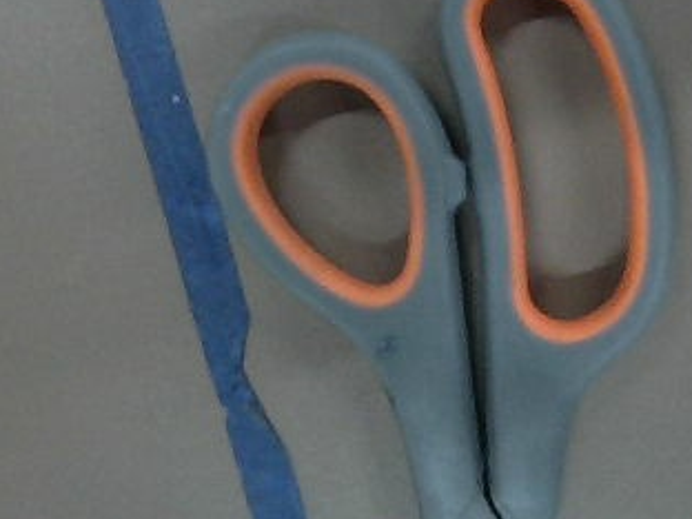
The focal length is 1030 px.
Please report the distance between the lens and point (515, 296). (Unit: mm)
174 mm.
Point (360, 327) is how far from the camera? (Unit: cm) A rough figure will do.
18 cm.
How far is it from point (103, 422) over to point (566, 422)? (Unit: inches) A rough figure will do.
3 in.
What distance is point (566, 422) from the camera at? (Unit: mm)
176 mm.
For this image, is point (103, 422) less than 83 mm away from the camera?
No.
